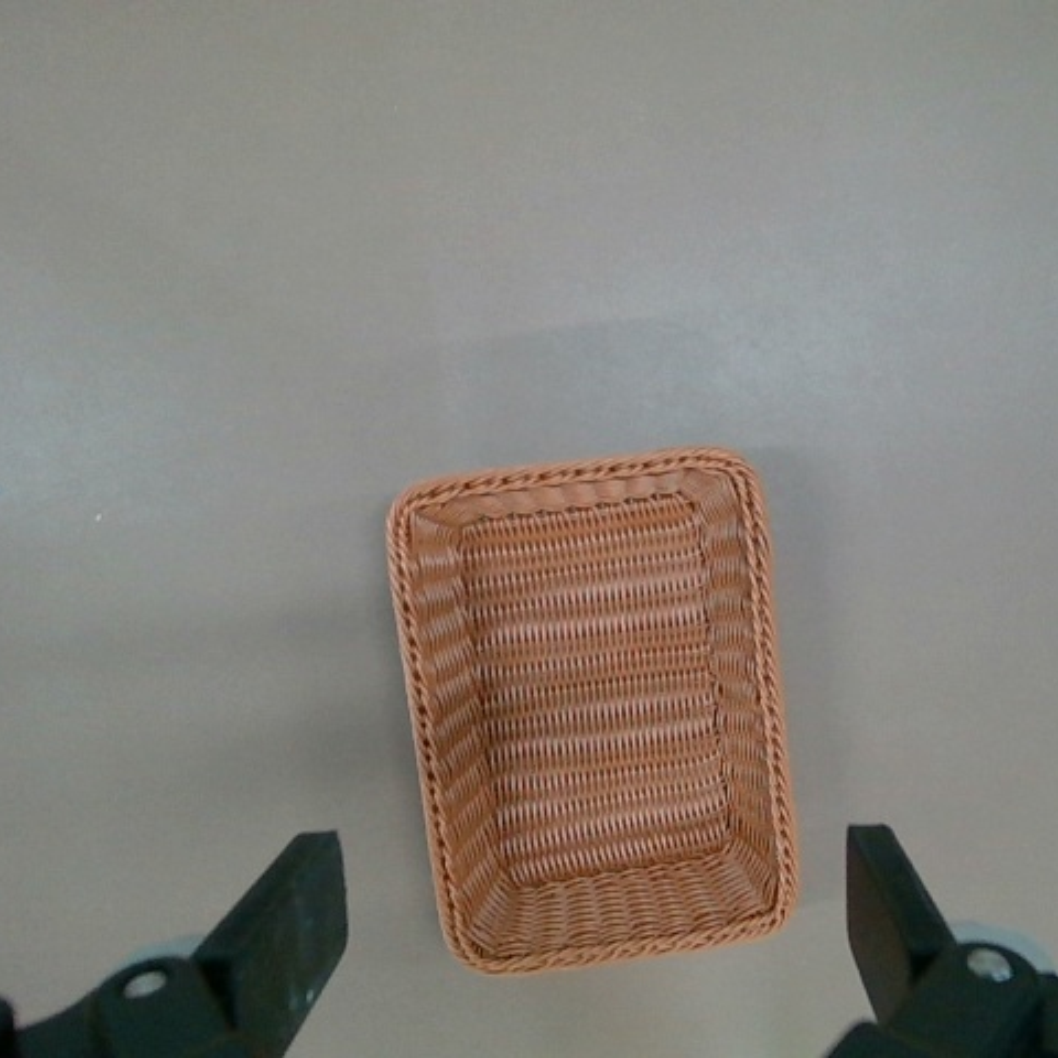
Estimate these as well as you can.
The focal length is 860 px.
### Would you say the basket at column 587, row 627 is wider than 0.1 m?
yes

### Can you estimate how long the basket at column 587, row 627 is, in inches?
approximately 13.3 in

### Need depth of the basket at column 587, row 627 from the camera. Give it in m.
approximately 0.612 m

